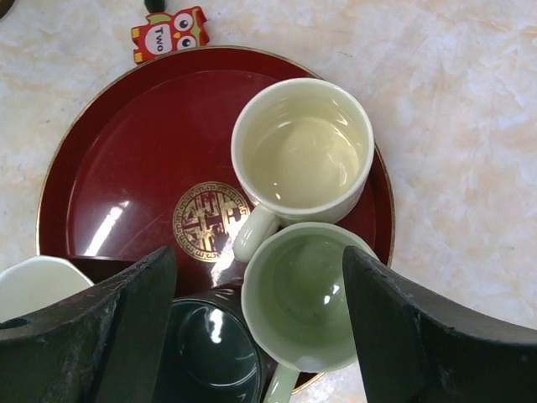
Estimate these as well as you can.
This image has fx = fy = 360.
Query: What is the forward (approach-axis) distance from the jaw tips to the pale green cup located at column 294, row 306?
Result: Approx. 2.9 cm
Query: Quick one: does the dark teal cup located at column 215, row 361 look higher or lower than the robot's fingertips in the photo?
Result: Lower
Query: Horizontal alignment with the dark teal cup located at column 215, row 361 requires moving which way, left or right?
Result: Left
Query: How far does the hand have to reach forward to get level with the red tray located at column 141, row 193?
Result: Approx. 14.2 cm
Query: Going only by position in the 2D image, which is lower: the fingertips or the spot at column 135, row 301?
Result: The spot at column 135, row 301
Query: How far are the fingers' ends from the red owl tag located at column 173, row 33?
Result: Approx. 26.8 cm
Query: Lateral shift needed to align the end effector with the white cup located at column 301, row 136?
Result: Right: 3.3 cm
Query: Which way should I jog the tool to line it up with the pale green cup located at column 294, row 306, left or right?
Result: Right
